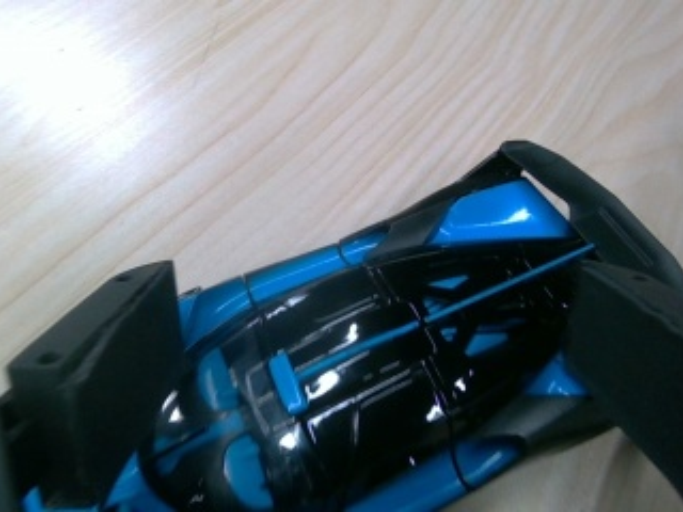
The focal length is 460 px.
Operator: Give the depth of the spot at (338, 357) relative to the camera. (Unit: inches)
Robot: 3.1 in
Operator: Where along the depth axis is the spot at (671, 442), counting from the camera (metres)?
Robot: 0.066 m
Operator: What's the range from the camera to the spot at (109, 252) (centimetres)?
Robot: 13.8 cm
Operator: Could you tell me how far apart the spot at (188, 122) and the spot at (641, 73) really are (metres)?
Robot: 0.180 m
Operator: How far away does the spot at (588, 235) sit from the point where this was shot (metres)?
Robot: 0.098 m
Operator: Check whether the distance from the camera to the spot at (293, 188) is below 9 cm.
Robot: nope
